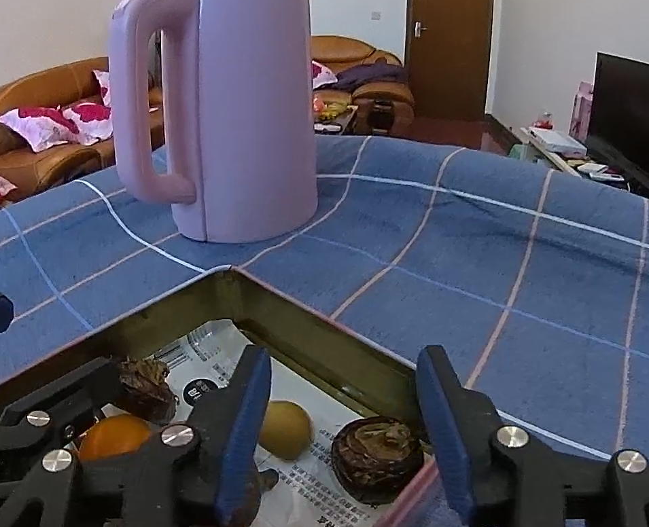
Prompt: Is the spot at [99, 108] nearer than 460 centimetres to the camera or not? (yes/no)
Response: yes

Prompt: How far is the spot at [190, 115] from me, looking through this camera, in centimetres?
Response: ~28.2 centimetres

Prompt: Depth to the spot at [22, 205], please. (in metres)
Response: ~0.332 metres

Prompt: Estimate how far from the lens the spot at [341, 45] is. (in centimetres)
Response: ~343.8 centimetres

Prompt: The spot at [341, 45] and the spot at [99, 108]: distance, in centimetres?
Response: ~223.1 centimetres

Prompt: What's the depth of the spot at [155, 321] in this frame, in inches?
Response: ~7.9 inches

